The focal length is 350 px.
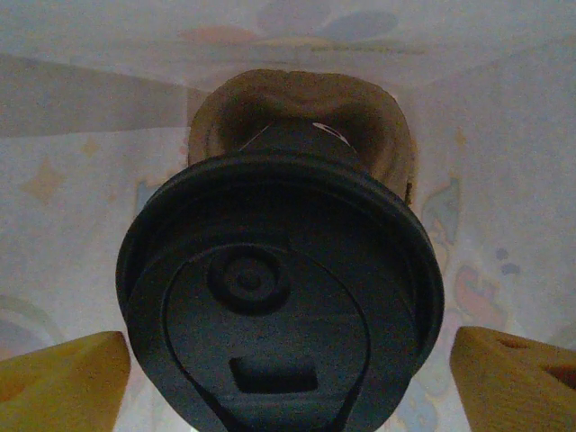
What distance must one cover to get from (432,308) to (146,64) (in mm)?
211

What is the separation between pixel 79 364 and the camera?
2.94 inches

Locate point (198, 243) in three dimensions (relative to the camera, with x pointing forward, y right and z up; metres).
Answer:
(0.072, -0.017, -0.005)

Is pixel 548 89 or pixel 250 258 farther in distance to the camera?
pixel 548 89

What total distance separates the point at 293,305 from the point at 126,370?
0.05m

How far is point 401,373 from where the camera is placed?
82 mm

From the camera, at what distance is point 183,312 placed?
0.08 meters

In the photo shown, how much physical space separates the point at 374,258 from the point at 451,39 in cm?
18.4

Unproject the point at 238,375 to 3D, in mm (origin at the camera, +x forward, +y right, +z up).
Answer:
(87, -11, -39)

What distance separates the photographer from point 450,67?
20.6cm

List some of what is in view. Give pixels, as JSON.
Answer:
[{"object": "brown moulded-pulp cup tray", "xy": [297, 103]}, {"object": "white paper bag", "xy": [80, 199]}]

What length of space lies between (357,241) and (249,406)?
0.05 metres

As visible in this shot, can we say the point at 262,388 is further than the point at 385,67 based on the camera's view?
No

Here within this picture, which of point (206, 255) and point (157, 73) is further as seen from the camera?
point (157, 73)

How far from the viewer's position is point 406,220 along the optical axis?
0.08m

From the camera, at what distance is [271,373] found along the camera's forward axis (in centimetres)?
8.6

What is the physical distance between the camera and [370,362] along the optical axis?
8.1 cm

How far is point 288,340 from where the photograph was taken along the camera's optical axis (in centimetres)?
8.1
